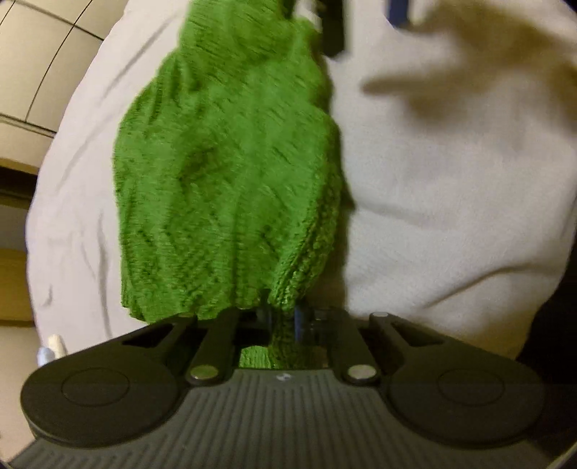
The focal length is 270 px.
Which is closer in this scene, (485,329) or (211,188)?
(485,329)

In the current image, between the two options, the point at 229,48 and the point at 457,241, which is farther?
the point at 229,48

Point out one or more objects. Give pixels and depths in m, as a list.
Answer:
- pale bedsheet (451,180): 0.133 m
- green knitted garment (231,180): 0.198 m

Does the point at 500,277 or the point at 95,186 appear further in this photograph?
the point at 95,186

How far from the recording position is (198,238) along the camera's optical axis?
0.196 meters

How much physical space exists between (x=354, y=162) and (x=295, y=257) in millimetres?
72

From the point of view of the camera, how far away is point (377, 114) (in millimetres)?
159

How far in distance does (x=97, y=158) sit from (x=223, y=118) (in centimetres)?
34.9

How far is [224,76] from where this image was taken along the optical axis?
0.749ft

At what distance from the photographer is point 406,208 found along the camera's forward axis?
0.480ft

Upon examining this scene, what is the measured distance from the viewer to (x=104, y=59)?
0.527 meters

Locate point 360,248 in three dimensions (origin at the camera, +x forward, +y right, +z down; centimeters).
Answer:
(15.4, 4.2, 0.9)

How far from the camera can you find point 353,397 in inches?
2.06

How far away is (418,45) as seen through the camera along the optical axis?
0.145 m

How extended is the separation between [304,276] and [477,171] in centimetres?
11.8

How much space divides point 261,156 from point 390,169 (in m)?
0.092

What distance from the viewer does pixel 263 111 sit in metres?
0.201

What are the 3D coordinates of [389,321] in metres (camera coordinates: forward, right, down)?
(0.089, 0.037, 0.032)
